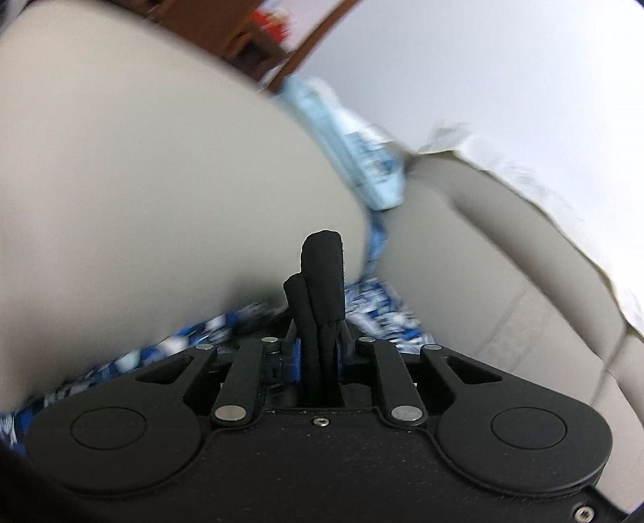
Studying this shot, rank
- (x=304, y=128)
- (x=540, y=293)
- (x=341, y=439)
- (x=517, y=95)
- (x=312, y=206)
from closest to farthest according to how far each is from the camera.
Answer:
(x=341, y=439), (x=312, y=206), (x=304, y=128), (x=540, y=293), (x=517, y=95)

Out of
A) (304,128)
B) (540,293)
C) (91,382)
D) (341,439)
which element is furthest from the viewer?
(540,293)

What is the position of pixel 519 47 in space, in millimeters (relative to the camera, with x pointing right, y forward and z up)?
(687, 679, 719)

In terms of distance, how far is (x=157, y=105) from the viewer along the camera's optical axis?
14.7cm

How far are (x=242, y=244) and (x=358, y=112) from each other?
85.8cm

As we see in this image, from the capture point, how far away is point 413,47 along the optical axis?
2.731ft

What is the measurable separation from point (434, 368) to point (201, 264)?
142 mm

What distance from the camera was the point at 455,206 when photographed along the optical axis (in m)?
0.561

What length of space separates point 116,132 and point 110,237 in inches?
2.18

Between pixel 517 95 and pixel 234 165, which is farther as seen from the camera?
pixel 517 95

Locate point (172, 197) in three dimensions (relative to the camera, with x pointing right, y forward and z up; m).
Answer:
(-0.082, 0.150, 0.031)

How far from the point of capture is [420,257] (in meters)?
0.530

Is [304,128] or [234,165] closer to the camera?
[234,165]

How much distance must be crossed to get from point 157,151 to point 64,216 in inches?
2.70

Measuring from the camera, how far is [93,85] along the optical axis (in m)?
0.105

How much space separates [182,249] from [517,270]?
58.2 centimetres

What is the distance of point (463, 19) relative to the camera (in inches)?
29.64

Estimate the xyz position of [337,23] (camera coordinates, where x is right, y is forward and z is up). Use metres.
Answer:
(0.032, 0.472, 0.465)

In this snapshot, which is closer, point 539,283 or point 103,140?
point 103,140

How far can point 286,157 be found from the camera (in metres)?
0.292

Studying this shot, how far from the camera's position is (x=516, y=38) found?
0.680m

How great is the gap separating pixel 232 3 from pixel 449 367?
540mm

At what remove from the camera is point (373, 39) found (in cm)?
88.5
